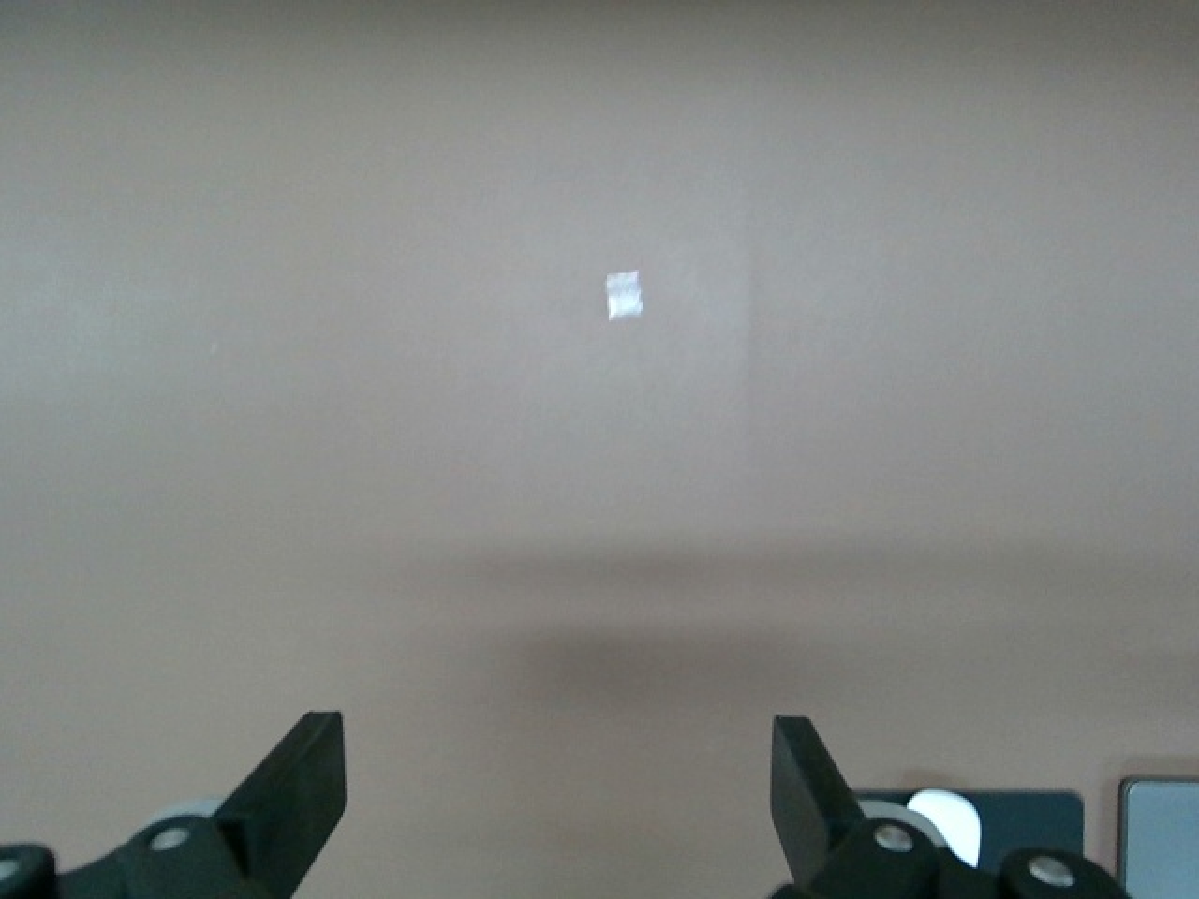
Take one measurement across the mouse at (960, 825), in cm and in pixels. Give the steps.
True span ≈ 5.8 cm
Opposite edges: (924, 790), (980, 845)
Span in pixels = √((980 − 924)² + (845 − 790)²) = 78 px
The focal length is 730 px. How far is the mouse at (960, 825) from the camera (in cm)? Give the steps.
Distance from the camera = focal length × true span / span in pixels = 730 × 5.8 / 78 = 54.3 cm
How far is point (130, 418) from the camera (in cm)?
57.5
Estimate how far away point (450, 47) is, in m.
0.527
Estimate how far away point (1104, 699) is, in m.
0.535
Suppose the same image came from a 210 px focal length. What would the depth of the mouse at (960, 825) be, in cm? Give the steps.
Distance from the camera = focal length × true span / span in pixels = 210 × 5.8 / 78 = 15.6 cm
